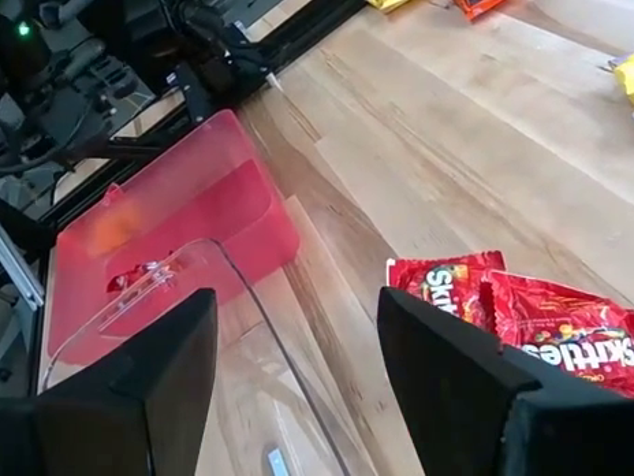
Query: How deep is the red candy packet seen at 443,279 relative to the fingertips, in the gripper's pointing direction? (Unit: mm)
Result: About 153 millimeters along the axis.
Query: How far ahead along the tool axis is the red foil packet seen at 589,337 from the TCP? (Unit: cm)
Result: 10.0 centimeters from the fingertips.
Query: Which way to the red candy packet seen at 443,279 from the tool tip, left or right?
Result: Looks like right.
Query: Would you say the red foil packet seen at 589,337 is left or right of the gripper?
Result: I'd say right.
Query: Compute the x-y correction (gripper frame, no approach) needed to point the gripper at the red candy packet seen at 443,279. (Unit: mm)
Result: It's 102 millimeters to the right and 71 millimeters down.
